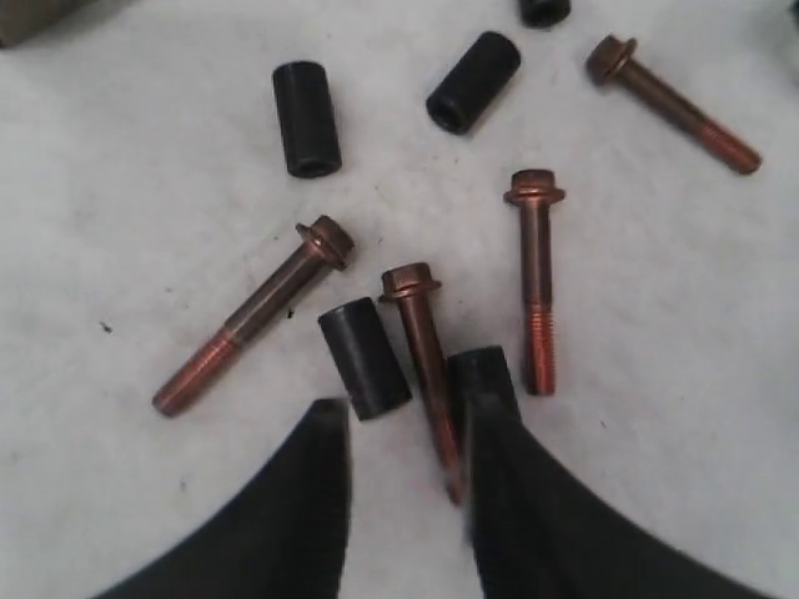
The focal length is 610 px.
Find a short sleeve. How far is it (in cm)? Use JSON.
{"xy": [365, 360], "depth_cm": 18.4}
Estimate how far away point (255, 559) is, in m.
0.068
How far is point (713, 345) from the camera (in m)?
0.227
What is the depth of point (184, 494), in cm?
18.0
